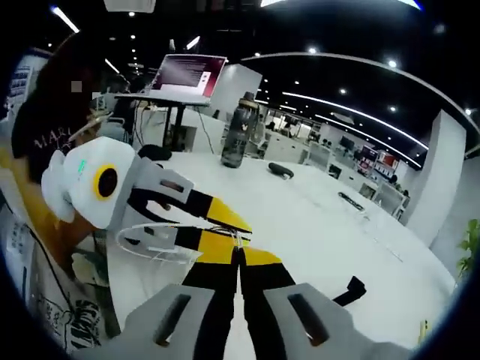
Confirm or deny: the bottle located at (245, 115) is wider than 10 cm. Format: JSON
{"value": false}

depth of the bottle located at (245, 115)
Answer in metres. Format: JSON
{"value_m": 0.455}

